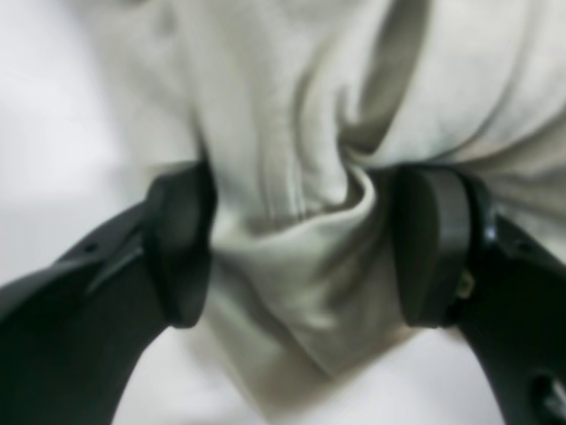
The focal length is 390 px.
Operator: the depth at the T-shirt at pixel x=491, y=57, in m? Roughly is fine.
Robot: 0.09 m
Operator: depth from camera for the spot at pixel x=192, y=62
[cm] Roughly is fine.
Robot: 10 cm
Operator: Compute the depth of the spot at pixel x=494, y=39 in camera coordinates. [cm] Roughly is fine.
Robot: 9 cm
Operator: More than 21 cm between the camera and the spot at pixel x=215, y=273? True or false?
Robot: False
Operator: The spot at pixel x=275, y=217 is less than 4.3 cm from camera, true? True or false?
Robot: False
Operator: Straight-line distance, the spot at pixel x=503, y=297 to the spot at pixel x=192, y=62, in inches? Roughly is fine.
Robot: 4 in
